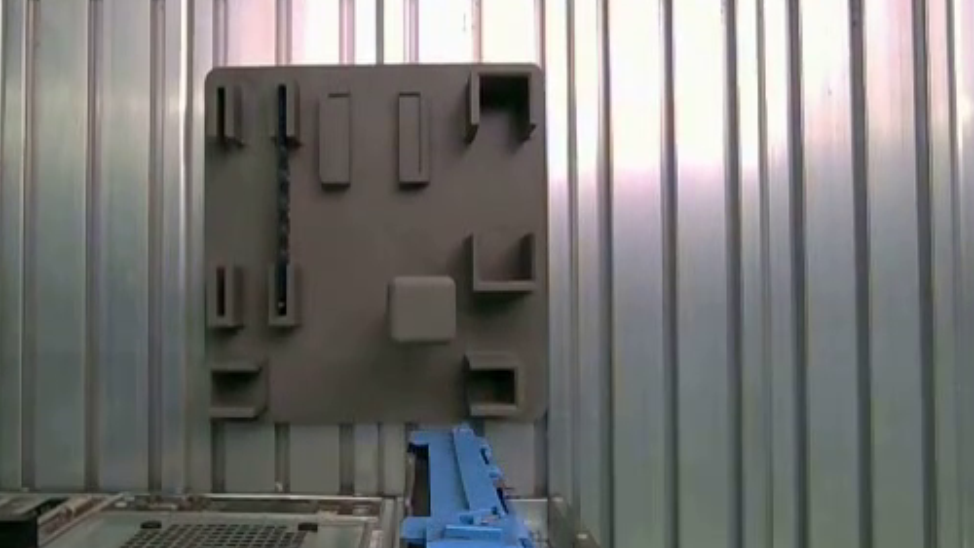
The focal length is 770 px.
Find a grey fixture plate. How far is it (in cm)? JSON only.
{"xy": [396, 307], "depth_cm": 33.0}
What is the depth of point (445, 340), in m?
0.33
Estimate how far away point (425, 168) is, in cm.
45.7
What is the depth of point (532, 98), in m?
0.45
